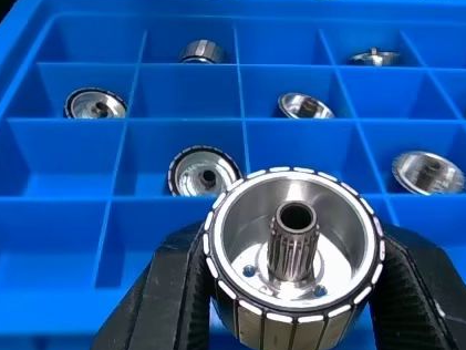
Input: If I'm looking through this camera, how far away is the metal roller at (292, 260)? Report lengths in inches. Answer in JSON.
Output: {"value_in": 3.2}
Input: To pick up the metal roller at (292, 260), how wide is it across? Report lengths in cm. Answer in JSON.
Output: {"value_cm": 3.3}
